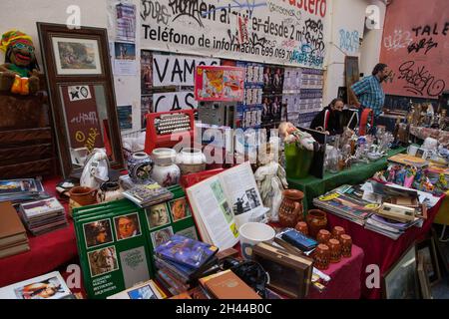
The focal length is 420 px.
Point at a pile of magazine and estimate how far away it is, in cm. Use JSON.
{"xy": [346, 203], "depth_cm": 194.5}
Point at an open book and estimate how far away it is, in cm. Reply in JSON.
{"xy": [225, 204], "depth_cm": 164.3}
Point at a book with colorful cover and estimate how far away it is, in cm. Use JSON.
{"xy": [187, 251], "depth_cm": 133.5}
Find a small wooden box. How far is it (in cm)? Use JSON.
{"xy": [284, 270], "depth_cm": 135.7}
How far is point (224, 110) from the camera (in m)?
2.064
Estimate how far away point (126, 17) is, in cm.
232.8
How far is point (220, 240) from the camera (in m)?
1.547
